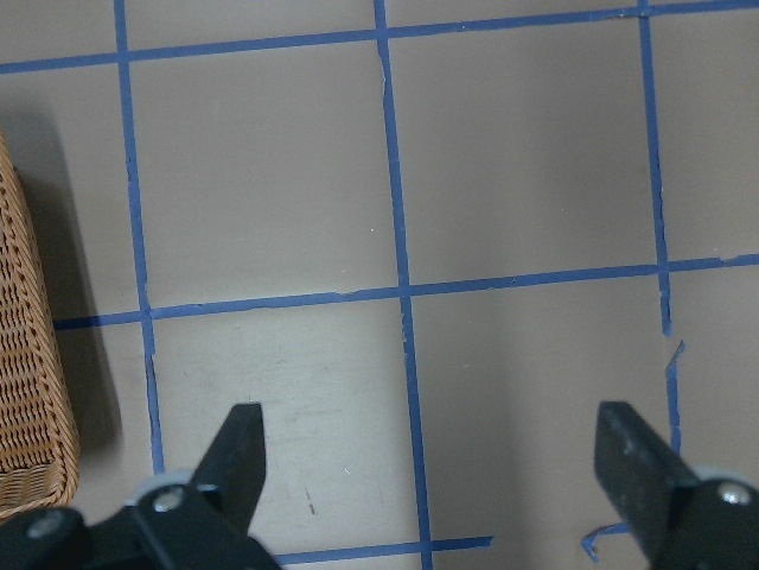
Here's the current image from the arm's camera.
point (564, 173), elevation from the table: 0 millimeters
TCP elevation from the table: 355 millimeters
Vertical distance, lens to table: 514 millimeters
